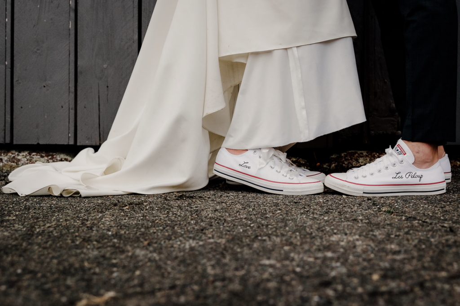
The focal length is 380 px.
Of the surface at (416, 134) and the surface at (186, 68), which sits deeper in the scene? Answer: In this photo, of the surface at (416, 134) and the surface at (186, 68), the more distant one is the surface at (186, 68).
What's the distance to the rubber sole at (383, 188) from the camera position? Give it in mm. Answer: The rubber sole at (383, 188) lies at roughly 901 mm from the camera.
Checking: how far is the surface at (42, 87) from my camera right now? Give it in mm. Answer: Seen from the camera, the surface at (42, 87) lies at a depth of 1331 mm.
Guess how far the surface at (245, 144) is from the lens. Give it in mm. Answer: The surface at (245, 144) lies at roughly 975 mm from the camera.
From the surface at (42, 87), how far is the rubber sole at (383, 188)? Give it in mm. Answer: Straight-line distance, the surface at (42, 87) to the rubber sole at (383, 188): 1165 mm.
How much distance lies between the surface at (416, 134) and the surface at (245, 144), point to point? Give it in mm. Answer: Straight-line distance, the surface at (416, 134) to the surface at (245, 144): 407 mm.
